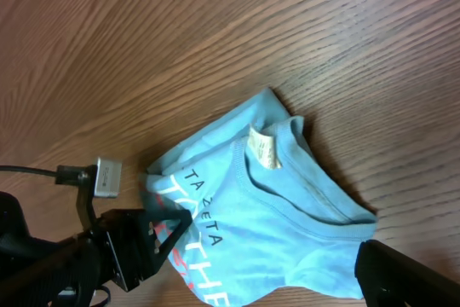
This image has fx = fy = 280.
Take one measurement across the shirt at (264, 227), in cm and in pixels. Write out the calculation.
Real size: about 20.3 cm
Opposite edges: (195, 133), (310, 289)
Size in the image = sqrt((310 - 195)^2 + (289 - 133)^2) = 194 px
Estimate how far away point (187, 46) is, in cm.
29.7
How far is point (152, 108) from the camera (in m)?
0.34
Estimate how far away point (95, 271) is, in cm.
9.3
